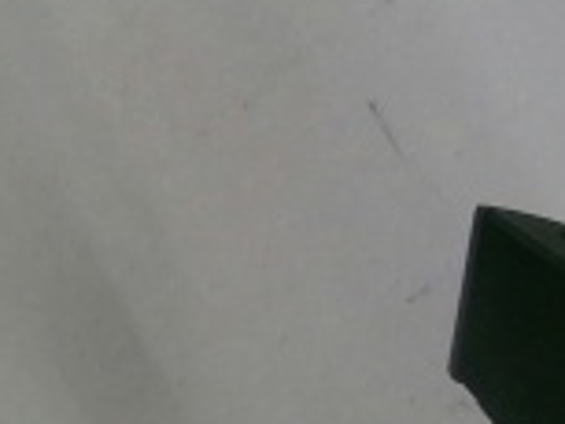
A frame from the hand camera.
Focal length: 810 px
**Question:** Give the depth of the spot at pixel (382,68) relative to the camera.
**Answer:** Roughly 0.200 metres.

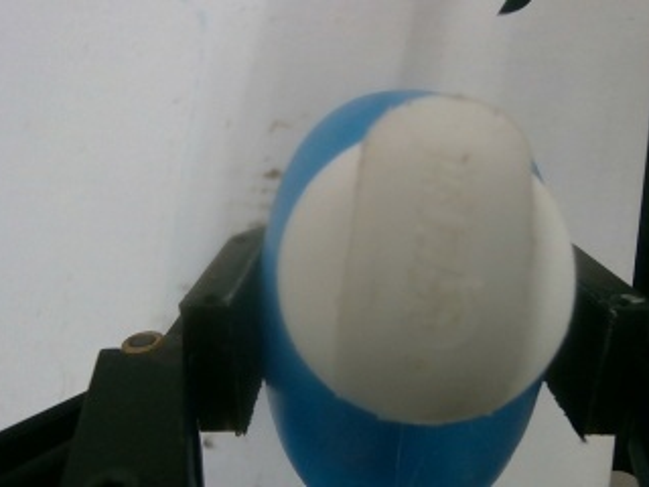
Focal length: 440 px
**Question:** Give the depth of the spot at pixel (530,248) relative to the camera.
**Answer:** Roughly 0.064 metres.

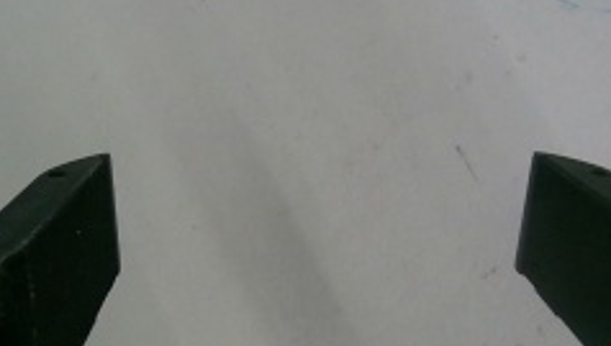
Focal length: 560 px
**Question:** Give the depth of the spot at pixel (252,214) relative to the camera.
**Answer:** Roughly 0.198 metres.

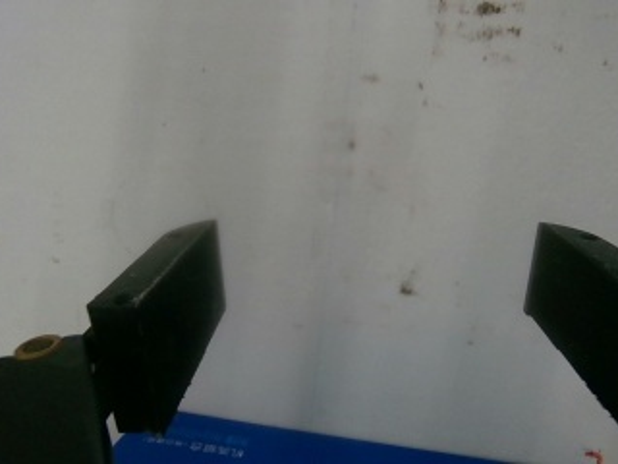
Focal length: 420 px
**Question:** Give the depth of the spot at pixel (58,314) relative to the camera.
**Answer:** Roughly 0.226 metres.

